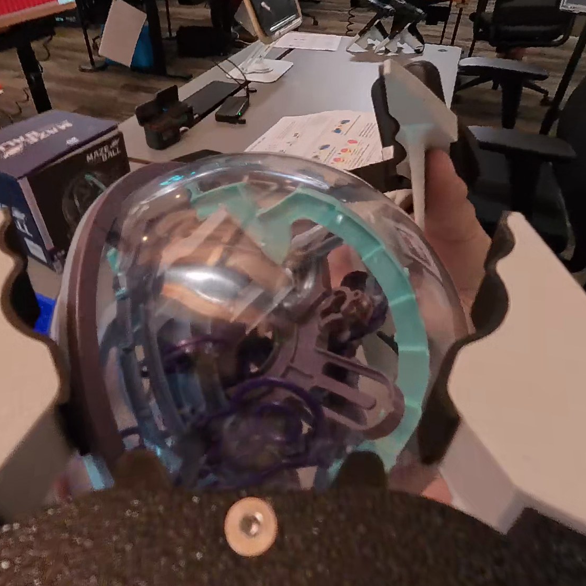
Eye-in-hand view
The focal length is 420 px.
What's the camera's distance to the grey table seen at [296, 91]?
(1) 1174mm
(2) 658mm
1
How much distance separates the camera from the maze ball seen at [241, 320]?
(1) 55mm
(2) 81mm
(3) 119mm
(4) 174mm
3
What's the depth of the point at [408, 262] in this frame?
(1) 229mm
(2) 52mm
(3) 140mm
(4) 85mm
3
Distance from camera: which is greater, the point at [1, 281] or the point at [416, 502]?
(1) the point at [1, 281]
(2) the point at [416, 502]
1
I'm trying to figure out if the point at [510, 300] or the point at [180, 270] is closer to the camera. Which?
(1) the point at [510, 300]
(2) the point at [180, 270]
1
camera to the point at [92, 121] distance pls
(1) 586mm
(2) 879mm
1
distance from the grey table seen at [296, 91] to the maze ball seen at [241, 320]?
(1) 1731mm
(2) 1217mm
2
